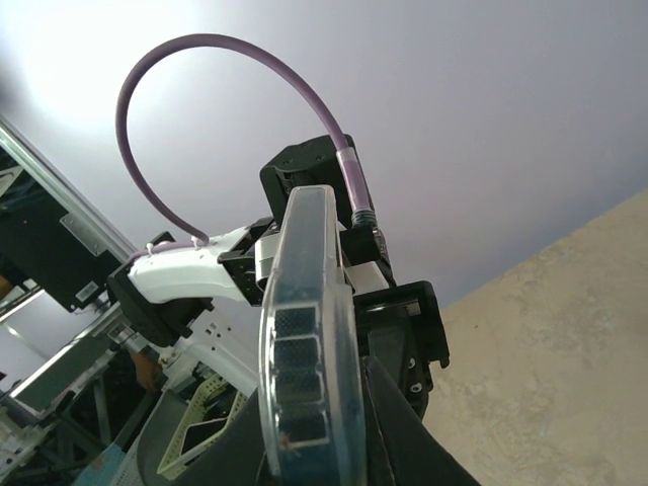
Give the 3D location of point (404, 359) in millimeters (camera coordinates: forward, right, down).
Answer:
(194, 39, 58)

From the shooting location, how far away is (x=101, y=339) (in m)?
0.913

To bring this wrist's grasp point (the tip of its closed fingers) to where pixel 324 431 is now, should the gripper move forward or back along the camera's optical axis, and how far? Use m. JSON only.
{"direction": "back", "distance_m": 0.039}

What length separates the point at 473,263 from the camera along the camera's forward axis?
0.784 meters

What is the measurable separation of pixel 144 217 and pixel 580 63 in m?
0.847

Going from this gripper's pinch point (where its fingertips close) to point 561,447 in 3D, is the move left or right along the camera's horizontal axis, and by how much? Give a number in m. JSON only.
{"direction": "right", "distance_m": 0.258}

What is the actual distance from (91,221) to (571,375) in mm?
897

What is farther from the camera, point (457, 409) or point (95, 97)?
point (95, 97)

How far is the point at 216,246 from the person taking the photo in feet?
1.276

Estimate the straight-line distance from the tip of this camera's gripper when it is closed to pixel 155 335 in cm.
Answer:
45.8

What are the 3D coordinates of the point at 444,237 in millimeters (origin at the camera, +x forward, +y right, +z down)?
(770, 234, -7)

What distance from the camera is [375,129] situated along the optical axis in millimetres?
705

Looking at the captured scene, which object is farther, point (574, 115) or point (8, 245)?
point (8, 245)

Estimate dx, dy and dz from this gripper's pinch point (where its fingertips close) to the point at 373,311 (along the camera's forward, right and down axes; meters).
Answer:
(0.121, 0.026, 0.005)

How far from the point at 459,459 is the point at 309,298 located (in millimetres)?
537

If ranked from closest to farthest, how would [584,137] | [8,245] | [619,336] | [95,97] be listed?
[619,336]
[584,137]
[95,97]
[8,245]

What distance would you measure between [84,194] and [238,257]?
2.120 feet

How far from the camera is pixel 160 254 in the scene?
44.7 centimetres

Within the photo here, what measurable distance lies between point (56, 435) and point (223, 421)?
2.712m

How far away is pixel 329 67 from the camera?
2.205 feet

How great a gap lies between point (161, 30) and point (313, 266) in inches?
29.76

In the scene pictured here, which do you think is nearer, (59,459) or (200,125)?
(200,125)

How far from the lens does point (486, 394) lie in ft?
1.800

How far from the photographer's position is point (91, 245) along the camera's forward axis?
0.891 metres

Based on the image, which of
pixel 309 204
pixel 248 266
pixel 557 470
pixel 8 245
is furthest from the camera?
pixel 8 245

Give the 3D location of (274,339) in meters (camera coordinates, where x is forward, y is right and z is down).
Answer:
(0.060, -0.007, 0.015)

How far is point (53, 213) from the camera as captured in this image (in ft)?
2.863
